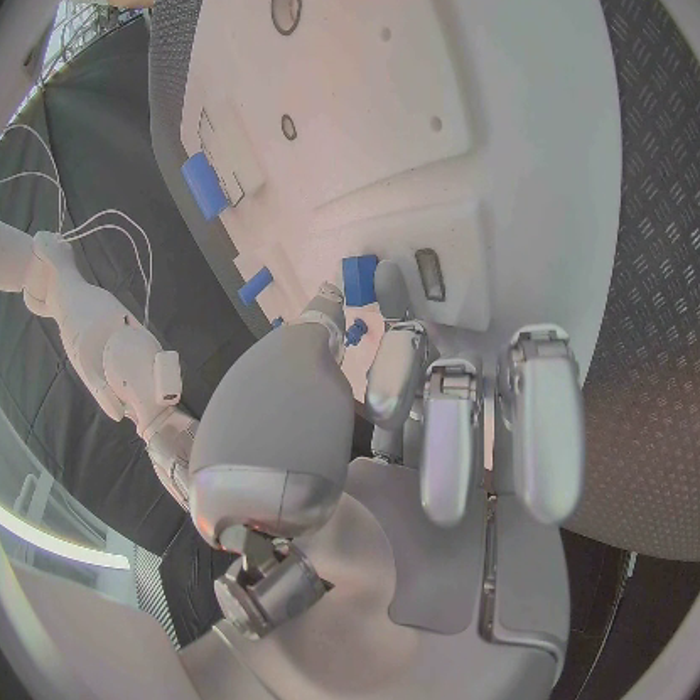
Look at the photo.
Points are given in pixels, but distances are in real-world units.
Kindly provide the distance between pixel (188, 371) and pixel (439, 113). No need to be exact.
Answer:
124 centimeters
which one is more distant pixel (365, 90) or pixel (188, 371)
Answer:
Pixel (188, 371)
How far do you reckon pixel (370, 112) is from pixel (270, 316)? No need to be exact.
Answer:
29 centimeters
